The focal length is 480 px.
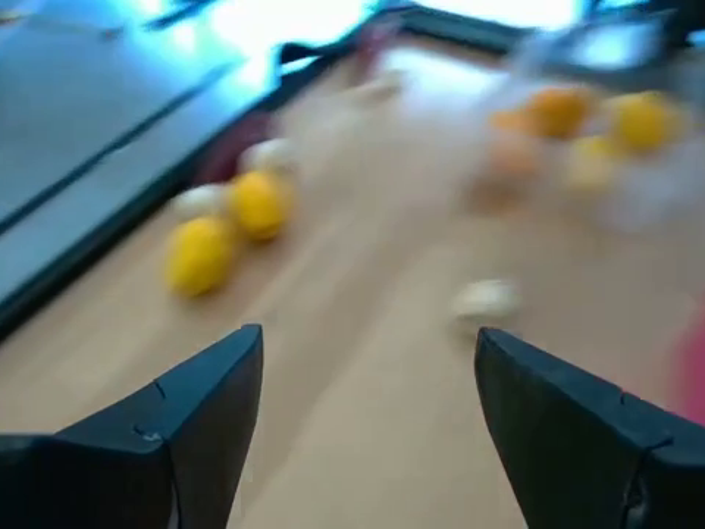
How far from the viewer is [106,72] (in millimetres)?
2194

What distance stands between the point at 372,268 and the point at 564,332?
0.524 ft

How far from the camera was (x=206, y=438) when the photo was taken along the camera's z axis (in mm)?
78

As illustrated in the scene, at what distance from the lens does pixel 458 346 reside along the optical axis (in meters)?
0.371

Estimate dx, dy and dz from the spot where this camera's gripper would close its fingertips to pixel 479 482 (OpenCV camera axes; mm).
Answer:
(79, 119, 197)

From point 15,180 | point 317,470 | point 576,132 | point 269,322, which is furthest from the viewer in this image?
point 15,180

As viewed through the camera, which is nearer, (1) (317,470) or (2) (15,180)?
(1) (317,470)

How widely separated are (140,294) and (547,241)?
1.184 feet

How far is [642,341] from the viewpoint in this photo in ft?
1.247

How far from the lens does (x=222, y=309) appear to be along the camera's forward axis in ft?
1.250

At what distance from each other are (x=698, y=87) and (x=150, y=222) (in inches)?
24.77

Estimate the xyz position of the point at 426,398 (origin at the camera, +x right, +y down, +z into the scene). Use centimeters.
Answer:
(5.2, 9.5, 34.2)

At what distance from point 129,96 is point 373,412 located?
7.194ft

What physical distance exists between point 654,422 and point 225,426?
0.221 feet

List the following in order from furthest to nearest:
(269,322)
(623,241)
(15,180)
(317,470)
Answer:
(15,180) → (623,241) → (269,322) → (317,470)

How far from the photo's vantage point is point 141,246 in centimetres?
42.0

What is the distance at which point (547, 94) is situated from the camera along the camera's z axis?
51.5cm

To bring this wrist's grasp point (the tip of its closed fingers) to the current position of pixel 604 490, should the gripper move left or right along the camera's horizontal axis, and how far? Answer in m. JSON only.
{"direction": "right", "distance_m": 0.034}

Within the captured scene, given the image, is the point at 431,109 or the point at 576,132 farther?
the point at 431,109

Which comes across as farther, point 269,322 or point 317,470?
point 269,322

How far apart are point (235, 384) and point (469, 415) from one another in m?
0.281

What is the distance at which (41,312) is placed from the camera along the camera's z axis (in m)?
0.370

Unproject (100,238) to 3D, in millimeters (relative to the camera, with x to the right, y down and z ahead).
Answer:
(-225, -23, 407)

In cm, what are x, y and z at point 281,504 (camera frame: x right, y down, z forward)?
(-4.5, 15.0, 29.1)

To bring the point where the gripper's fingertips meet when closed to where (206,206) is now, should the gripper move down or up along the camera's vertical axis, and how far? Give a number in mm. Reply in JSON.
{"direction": "up", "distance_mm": 71}

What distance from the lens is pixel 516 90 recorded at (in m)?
0.580

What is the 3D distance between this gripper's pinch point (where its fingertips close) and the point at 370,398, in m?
0.242
